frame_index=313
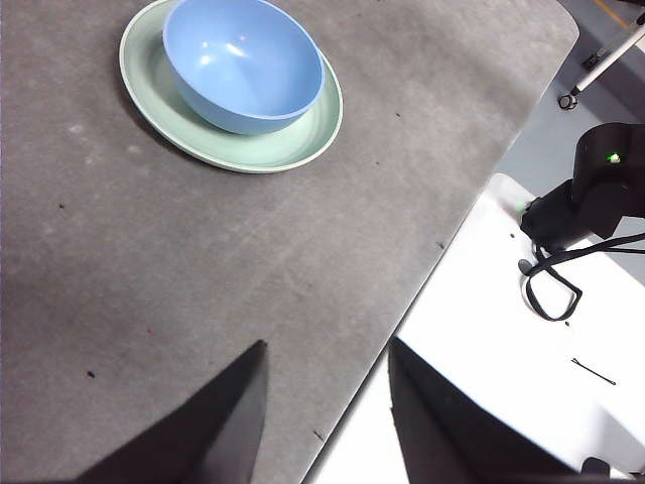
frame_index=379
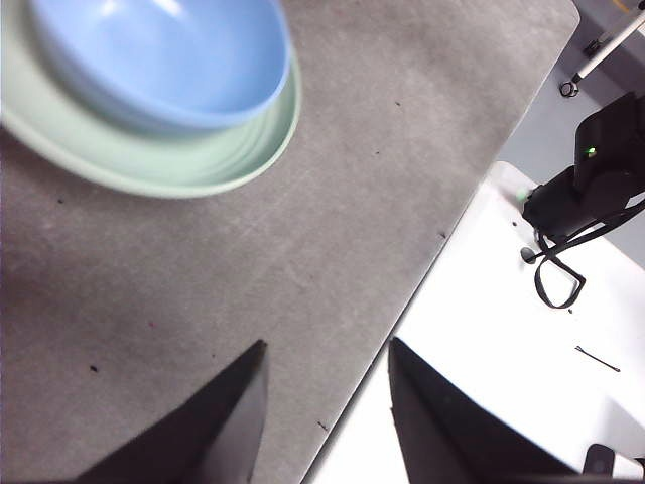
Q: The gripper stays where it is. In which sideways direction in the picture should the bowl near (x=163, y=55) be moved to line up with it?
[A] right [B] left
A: [A]
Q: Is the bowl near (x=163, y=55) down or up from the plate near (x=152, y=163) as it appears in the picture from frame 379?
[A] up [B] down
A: [A]
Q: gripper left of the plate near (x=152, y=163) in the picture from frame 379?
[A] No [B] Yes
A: [A]
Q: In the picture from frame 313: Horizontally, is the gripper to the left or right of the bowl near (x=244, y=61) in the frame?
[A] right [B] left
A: [A]
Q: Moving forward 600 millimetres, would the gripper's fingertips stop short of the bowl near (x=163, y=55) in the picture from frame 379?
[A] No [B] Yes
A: [A]
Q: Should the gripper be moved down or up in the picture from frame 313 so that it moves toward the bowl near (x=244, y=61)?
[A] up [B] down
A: [A]
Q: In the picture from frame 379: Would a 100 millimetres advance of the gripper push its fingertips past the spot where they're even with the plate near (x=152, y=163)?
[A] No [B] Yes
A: [A]
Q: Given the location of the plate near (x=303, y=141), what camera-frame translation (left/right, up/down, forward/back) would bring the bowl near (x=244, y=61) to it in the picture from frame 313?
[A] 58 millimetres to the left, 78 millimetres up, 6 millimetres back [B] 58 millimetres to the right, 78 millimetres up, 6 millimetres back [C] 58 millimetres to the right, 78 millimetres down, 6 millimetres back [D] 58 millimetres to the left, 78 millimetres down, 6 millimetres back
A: [C]
